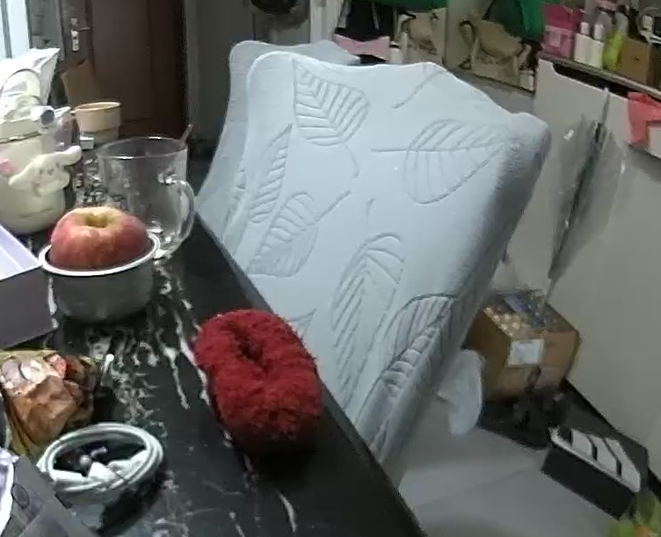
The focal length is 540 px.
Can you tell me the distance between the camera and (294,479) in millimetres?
286

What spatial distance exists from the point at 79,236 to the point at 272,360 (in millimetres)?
175

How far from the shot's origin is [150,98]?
3843 mm

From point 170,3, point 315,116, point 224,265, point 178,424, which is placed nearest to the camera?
point 178,424

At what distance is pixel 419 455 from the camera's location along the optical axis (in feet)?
4.393

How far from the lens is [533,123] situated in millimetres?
389

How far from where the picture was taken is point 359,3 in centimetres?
196.6

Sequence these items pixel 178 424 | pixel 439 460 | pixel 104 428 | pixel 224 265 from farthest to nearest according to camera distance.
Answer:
pixel 439 460 > pixel 224 265 > pixel 178 424 > pixel 104 428

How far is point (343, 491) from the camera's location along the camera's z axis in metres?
0.284

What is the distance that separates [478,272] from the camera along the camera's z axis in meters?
0.423

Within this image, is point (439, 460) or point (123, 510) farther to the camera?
point (439, 460)

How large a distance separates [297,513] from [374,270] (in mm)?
278

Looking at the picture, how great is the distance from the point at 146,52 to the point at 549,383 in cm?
347.3

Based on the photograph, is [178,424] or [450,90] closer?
[178,424]

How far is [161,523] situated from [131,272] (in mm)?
197

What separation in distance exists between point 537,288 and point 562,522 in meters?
0.766

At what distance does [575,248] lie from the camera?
5.146 ft

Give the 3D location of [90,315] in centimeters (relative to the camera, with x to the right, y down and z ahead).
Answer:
(-18.1, 3.2, 38.3)

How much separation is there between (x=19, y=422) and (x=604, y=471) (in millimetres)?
1364

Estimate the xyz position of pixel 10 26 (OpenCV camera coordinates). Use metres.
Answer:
(-0.657, -0.598, 0.997)

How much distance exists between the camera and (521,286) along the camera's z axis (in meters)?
1.789

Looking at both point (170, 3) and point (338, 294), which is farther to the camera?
point (170, 3)

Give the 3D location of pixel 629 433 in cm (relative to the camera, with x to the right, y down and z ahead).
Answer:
(92.1, 40.8, 139.0)
